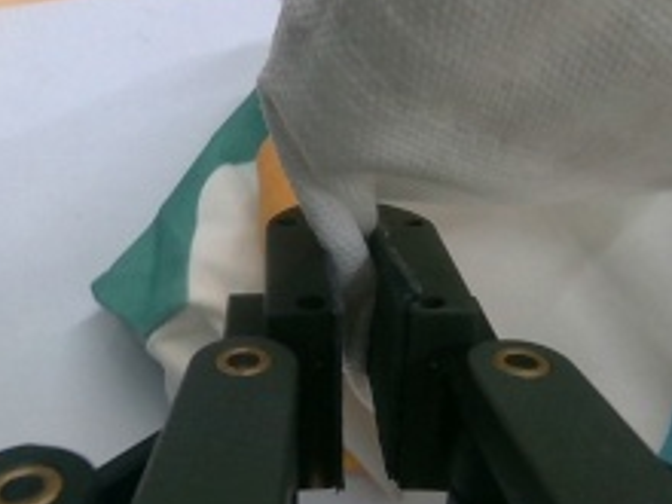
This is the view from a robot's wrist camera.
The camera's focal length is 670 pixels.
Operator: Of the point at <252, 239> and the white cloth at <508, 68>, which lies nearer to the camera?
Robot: The white cloth at <508, 68>
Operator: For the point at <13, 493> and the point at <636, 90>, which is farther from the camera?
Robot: The point at <636, 90>
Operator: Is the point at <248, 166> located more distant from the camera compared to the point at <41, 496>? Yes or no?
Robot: Yes
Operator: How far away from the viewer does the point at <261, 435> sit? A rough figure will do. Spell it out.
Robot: Six centimetres
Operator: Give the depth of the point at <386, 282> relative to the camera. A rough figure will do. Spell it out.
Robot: Ten centimetres
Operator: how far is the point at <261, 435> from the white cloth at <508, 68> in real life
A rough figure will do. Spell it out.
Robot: Six centimetres
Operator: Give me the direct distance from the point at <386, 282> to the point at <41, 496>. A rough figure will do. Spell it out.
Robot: Five centimetres
